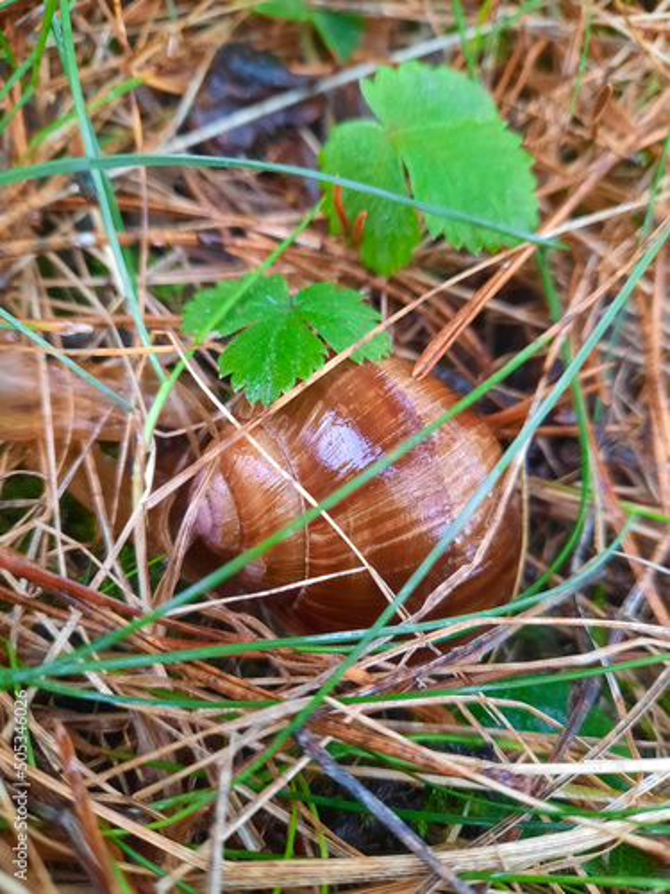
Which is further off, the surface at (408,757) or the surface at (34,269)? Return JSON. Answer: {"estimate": "surface at (34,269)"}
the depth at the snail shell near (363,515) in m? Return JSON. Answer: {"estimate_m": 0.107}
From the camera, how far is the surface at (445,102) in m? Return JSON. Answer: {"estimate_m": 0.124}
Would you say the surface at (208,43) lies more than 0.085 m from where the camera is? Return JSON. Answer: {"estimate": true}
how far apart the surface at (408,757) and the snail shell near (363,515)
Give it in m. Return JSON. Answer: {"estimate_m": 0.027}
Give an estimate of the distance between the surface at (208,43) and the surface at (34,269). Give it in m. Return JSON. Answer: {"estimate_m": 0.045}
